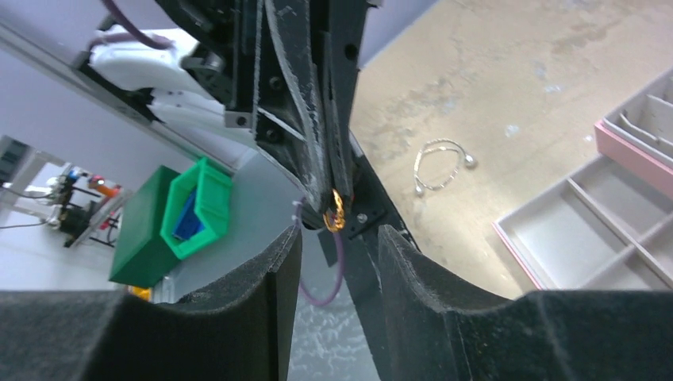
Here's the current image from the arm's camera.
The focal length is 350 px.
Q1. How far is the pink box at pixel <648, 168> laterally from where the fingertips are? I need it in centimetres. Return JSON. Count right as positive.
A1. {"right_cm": 24.6}

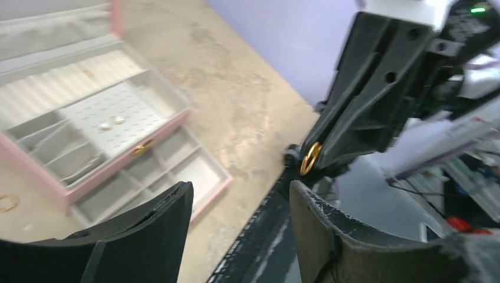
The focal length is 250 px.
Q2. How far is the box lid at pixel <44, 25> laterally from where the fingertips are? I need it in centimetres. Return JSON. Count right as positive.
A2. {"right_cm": -26.6}

